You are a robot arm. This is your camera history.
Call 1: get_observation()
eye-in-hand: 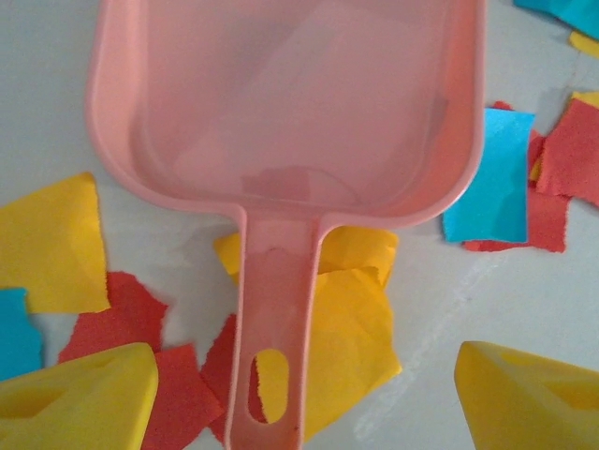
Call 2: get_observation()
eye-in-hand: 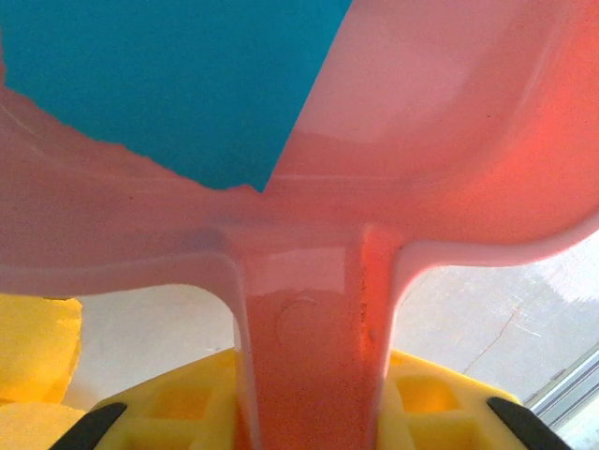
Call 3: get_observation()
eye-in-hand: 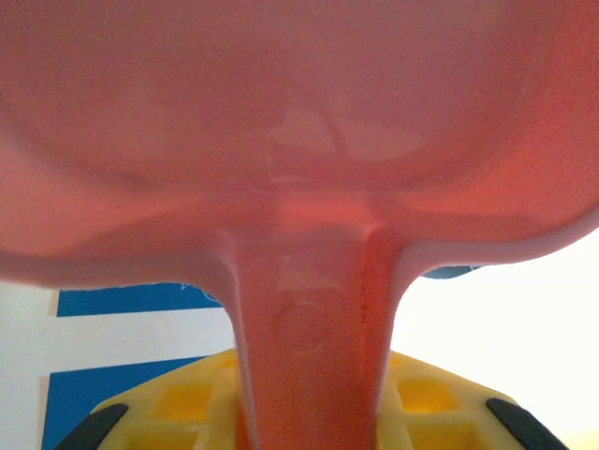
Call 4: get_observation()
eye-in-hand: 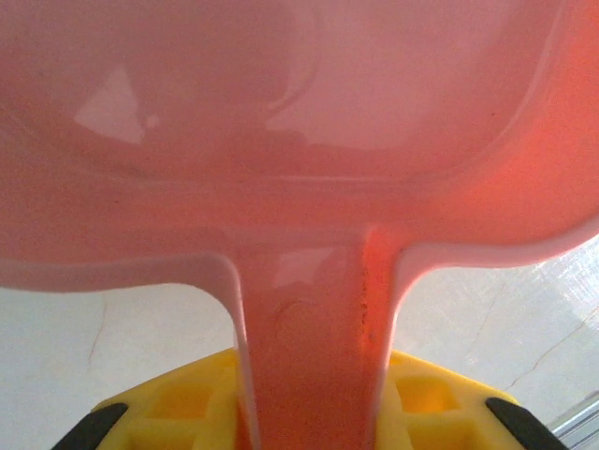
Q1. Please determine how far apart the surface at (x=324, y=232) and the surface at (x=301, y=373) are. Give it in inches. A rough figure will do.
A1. about 1 inch

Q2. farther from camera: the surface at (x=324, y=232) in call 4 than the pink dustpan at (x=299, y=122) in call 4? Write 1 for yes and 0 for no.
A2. 0

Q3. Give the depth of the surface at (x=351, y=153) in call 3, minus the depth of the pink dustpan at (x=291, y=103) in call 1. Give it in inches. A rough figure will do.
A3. -3 inches

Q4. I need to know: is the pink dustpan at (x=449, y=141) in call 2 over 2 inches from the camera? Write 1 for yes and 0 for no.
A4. 1

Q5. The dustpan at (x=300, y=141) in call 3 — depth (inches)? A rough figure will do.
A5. about 3 inches

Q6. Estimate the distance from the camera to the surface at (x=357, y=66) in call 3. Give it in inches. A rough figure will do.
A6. about 3 inches

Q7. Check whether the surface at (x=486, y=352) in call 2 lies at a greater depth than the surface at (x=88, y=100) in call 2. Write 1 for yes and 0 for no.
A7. 1

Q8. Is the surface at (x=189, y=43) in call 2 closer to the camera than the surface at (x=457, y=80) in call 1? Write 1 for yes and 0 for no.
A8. 1

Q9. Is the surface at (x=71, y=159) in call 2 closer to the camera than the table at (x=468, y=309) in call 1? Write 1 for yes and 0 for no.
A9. 1

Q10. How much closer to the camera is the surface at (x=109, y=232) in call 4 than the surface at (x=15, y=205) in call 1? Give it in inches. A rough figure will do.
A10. 3 inches

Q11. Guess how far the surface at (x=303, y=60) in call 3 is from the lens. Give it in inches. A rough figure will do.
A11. about 3 inches

